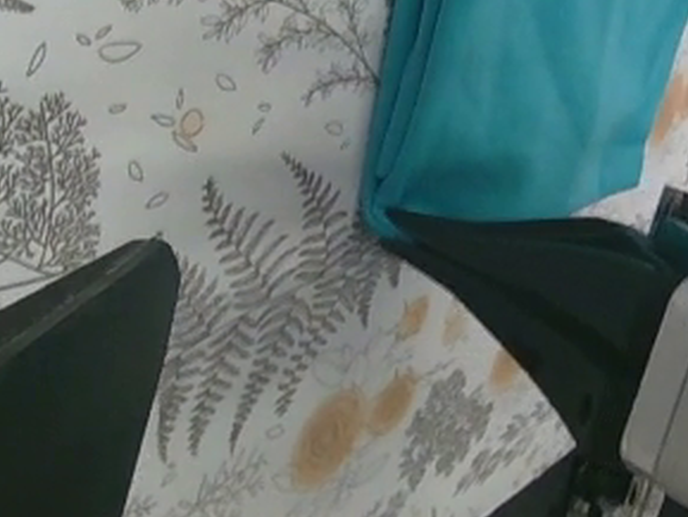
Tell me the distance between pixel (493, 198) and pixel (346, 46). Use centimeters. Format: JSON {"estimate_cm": 10}
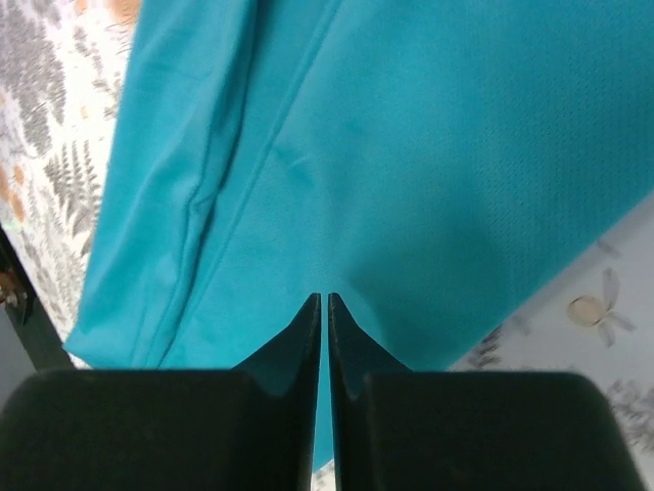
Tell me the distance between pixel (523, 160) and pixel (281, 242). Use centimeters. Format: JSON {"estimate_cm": 11}
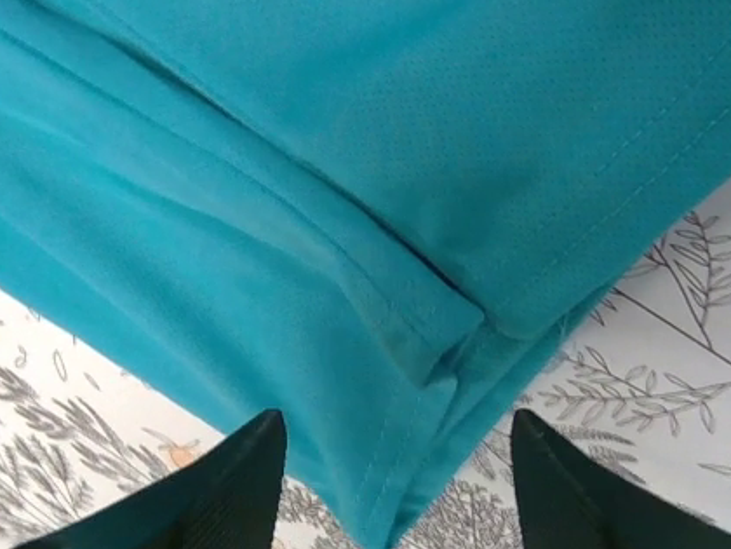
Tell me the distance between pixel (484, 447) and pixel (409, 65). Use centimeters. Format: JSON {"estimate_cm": 11}
